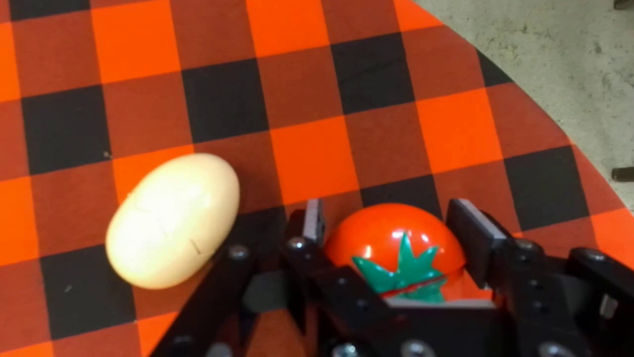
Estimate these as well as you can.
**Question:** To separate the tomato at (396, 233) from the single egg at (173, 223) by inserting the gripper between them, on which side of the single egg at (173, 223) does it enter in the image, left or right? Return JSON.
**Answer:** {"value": "right"}

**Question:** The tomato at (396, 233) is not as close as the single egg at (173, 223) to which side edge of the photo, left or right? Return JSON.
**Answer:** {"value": "left"}

